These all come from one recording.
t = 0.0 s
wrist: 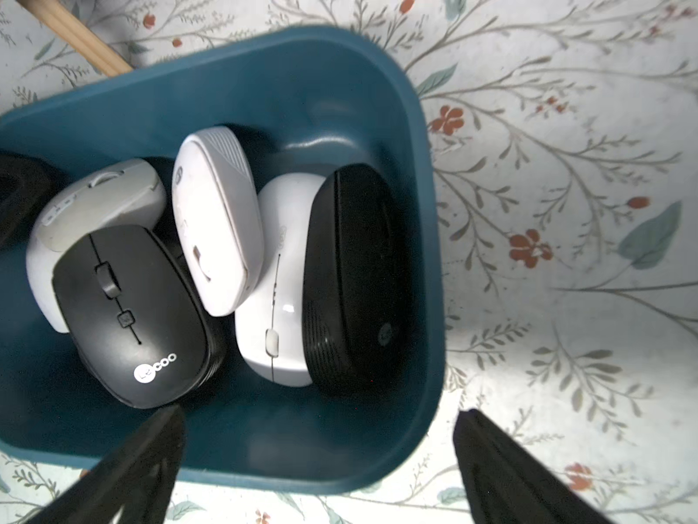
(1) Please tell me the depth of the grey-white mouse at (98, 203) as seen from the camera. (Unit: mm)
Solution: about 147 mm
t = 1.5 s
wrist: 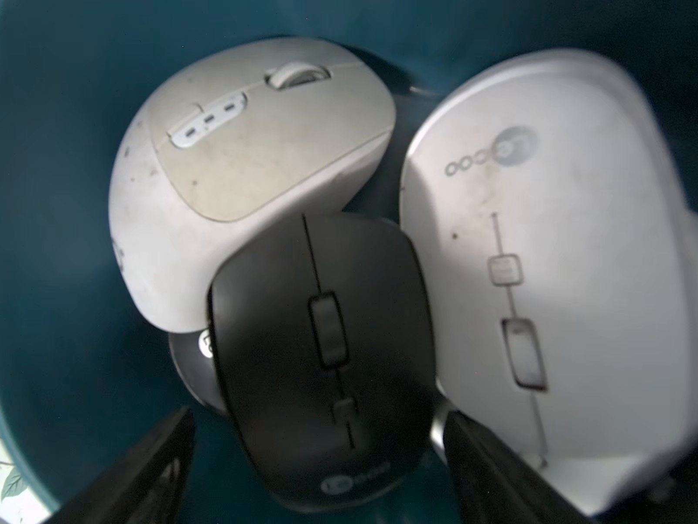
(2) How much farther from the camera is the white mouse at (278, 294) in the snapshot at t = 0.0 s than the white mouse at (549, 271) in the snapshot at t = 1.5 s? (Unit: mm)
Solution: 73 mm
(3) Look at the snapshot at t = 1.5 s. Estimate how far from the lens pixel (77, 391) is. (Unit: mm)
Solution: about 93 mm
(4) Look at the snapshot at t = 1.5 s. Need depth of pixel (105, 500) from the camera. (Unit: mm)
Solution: about 56 mm
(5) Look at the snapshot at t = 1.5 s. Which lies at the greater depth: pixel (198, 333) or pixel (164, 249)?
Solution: pixel (198, 333)
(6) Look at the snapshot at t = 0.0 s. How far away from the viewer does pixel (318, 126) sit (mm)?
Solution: about 162 mm
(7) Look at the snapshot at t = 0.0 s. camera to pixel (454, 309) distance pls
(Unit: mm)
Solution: about 164 mm
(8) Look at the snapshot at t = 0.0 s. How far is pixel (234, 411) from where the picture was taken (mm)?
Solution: about 149 mm
